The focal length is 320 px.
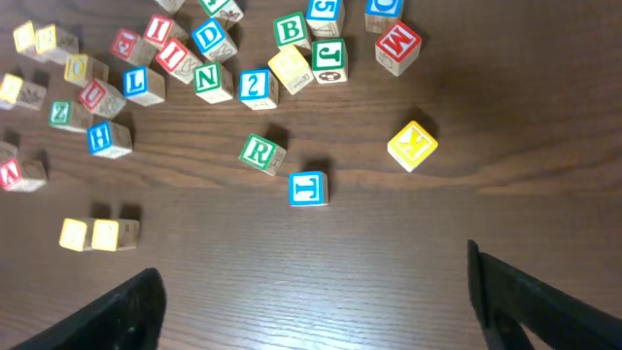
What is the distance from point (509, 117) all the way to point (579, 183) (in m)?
0.077

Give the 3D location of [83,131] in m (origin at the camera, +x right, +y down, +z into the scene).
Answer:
(-0.272, -0.051, 0.379)

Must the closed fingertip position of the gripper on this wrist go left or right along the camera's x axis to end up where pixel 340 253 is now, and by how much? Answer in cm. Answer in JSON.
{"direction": "right", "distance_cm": 3.1}

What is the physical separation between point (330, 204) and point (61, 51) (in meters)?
0.379

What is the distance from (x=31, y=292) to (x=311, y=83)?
1.362 ft

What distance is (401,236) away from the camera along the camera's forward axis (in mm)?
288

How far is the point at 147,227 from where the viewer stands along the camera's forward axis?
1.152 feet

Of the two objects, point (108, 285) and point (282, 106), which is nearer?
point (282, 106)

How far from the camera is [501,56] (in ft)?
0.938

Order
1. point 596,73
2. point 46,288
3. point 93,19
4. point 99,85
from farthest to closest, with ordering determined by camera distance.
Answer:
point 93,19
point 46,288
point 99,85
point 596,73

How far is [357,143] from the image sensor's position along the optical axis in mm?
307

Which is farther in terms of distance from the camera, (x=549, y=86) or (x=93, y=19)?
(x=93, y=19)

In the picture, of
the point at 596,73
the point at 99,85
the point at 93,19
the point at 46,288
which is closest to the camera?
the point at 596,73

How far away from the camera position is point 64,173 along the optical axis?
15.22 inches

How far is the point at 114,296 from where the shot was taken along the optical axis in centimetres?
7.6

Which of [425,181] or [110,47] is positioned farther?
[110,47]

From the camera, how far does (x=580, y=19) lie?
0.274m

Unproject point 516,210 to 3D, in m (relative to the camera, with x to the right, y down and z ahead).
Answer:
(0.179, 0.032, 0.269)

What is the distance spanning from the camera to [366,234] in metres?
0.295

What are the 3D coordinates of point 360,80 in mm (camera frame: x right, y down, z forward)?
(52, -93, 314)

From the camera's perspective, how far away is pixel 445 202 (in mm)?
283

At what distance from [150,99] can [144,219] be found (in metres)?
0.135

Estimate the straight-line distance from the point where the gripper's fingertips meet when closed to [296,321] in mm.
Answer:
232

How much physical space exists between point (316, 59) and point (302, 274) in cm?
20.5

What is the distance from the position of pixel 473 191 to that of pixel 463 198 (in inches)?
0.45

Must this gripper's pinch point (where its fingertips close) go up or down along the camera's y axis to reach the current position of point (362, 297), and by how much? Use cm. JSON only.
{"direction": "down", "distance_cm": 7.9}

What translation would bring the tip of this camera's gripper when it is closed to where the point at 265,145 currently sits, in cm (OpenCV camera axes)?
(-3.9, -6.1, 20.1)
